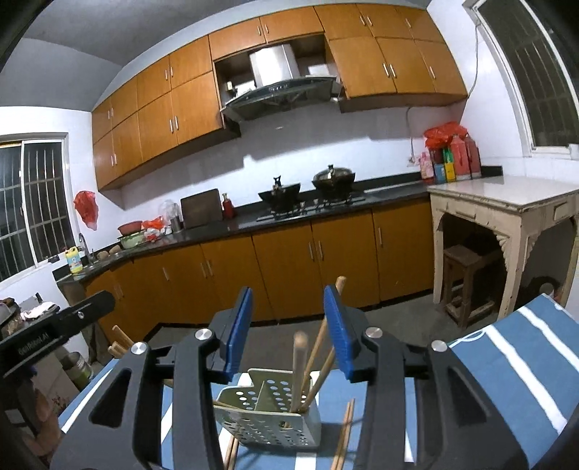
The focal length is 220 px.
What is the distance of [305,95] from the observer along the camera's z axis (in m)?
1.467

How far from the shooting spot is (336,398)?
30.3cm

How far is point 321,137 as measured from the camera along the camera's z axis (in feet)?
5.783

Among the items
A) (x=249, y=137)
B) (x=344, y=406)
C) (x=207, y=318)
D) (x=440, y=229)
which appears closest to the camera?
(x=344, y=406)

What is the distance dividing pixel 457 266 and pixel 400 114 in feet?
4.655

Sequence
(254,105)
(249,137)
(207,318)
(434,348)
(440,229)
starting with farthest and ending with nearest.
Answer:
(249,137) > (207,318) > (254,105) > (440,229) > (434,348)

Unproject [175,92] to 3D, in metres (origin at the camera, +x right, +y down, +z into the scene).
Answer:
(-0.958, -1.199, 1.416)

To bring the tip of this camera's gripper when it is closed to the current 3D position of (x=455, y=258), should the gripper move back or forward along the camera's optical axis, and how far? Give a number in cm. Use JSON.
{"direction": "forward", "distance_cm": 84.0}

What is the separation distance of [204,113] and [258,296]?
4.727ft

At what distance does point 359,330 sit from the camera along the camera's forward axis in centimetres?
8.5

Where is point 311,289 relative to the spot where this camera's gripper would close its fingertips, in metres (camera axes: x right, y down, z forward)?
(0.152, 0.331, 1.346)

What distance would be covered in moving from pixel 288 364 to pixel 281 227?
2.760ft

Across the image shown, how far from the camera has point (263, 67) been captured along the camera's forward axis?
1370mm

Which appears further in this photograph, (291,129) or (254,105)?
(291,129)

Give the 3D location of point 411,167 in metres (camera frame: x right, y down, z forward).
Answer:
(1.098, -0.604, 1.717)

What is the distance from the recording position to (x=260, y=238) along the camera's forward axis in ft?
4.645

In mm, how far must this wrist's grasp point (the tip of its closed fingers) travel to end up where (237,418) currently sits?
200

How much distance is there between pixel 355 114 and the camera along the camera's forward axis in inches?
66.01

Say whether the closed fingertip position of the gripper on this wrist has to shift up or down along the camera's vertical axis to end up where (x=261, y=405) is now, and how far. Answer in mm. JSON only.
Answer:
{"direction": "down", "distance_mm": 180}

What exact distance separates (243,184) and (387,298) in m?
1.514

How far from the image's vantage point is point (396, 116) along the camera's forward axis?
162.5 centimetres

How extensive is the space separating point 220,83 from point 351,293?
191.3 cm

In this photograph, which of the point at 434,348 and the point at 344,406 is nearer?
the point at 434,348

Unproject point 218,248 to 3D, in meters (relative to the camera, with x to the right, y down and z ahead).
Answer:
(-0.483, 0.092, 1.464)

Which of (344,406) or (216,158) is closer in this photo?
(344,406)

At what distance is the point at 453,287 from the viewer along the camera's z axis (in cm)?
134.4

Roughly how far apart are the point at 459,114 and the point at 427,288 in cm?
160.9
